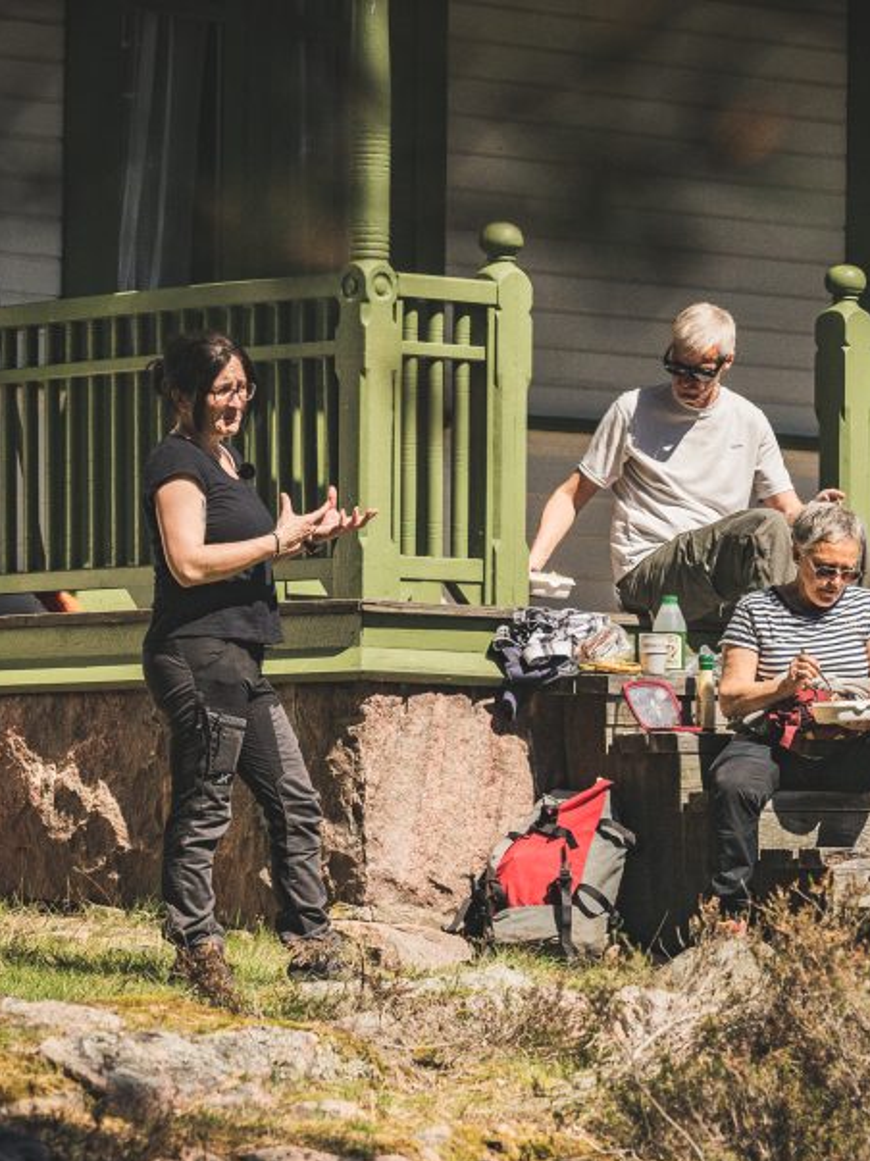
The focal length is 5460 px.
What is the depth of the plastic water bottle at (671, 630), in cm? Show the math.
Edge pixels: (668, 594), (669, 675)
Actual size ≈ 29.4 cm
Apparent size = sqrt((669 - 668)^2 + (675 - 594)^2) = 81 px
Depth = focal length * actual size / apparent size = 5460 * 29.4 / 81 = 1981.8 cm
